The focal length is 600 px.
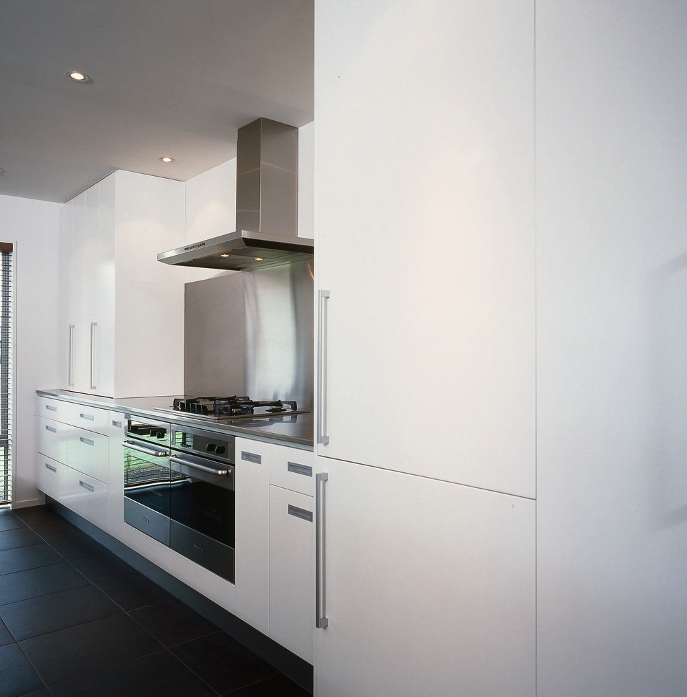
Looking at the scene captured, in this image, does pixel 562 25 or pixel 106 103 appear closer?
pixel 562 25

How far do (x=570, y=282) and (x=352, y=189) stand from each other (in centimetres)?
83

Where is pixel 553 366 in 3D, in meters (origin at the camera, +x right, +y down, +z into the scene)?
(0.47, 0.04, 1.34)

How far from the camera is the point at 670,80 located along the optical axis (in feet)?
3.75

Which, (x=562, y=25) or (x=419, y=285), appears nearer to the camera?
(x=562, y=25)

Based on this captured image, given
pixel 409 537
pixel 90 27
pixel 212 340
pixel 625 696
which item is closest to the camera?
pixel 625 696

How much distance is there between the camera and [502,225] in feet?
4.77

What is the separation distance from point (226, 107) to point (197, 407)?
5.24 ft

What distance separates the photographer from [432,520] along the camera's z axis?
162 cm

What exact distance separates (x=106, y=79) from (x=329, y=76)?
1.43m

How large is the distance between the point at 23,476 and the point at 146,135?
318 centimetres

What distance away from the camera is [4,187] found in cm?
476

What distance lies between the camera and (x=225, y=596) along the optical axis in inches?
105

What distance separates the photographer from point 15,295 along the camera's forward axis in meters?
5.04

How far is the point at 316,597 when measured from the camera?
1934 millimetres

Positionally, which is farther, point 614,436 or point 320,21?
point 320,21

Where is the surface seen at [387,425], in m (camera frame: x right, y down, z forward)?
(0.13, 0.23, 1.75)

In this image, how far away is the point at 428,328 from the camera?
164 centimetres

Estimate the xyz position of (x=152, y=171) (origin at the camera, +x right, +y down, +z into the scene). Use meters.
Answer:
(-1.36, -1.26, 4.30)

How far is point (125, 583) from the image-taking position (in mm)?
3380

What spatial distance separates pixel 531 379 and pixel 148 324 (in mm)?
3578

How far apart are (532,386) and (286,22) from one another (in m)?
1.80

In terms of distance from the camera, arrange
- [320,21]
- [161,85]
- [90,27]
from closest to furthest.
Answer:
1. [320,21]
2. [90,27]
3. [161,85]
